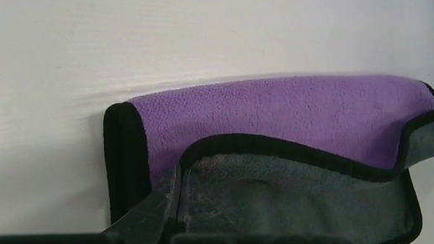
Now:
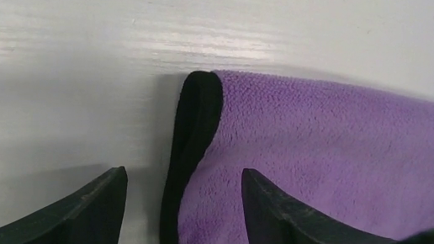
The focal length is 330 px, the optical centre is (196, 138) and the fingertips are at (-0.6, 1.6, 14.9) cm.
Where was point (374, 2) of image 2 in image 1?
[261, 27]
